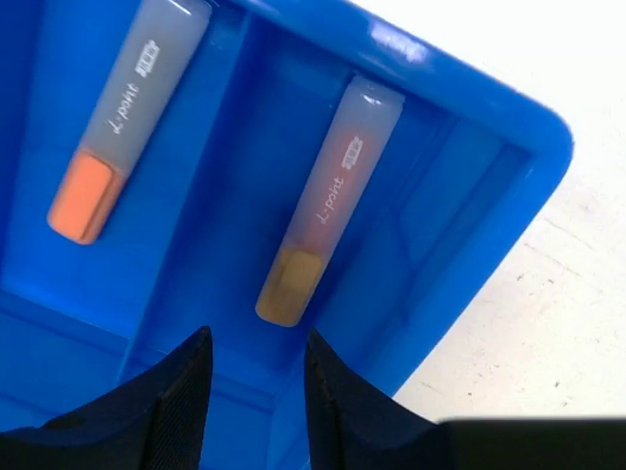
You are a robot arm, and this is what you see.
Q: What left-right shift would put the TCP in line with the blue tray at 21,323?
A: 123 millimetres to the left.
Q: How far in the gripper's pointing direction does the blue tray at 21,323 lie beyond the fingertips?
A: Approx. 51 millimetres.
